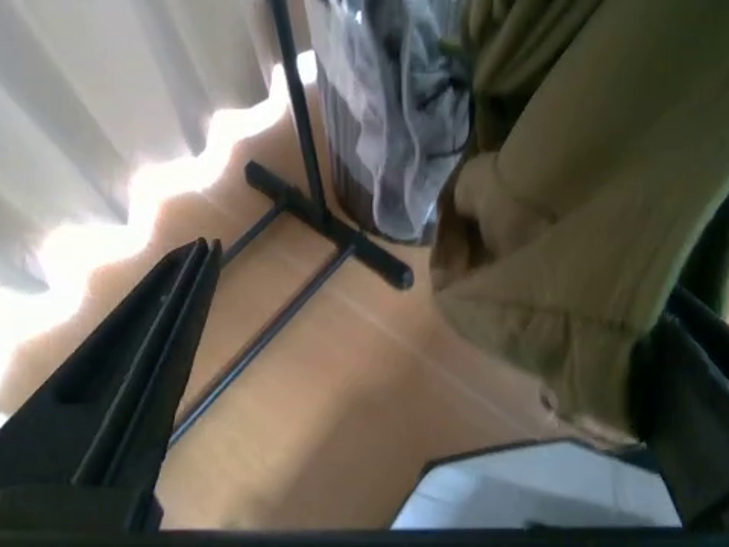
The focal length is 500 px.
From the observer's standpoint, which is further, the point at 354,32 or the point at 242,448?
the point at 242,448

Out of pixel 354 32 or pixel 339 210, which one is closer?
pixel 354 32

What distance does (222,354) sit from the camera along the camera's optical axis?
806mm

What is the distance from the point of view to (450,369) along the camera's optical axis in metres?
0.796

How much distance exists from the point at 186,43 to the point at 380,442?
0.712 metres

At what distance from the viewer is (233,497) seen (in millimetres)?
715

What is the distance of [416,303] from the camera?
2.751ft

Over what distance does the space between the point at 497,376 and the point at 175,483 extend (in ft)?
1.708

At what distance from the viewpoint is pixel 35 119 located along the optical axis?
0.677 m

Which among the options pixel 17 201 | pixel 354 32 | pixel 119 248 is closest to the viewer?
pixel 354 32

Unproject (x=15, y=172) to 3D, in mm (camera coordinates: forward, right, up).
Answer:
(696, -499, 145)

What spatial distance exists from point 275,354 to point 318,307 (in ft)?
0.344

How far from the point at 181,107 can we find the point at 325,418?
58.4cm

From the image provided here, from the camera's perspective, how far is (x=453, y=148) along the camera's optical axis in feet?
1.520

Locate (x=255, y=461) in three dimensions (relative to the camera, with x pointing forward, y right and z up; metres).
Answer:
(0.736, -0.163, -0.282)

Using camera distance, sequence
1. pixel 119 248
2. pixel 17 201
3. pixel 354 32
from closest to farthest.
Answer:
pixel 354 32
pixel 17 201
pixel 119 248

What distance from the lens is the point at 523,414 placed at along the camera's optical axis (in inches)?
30.51

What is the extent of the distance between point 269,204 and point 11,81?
0.422 meters

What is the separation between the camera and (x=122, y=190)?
85.6 cm

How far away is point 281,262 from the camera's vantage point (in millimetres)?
873

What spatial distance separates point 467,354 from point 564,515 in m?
0.371

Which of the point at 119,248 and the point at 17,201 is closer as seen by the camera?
the point at 17,201

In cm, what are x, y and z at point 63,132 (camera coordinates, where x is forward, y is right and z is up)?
(72.0, -44.6, 20.8)
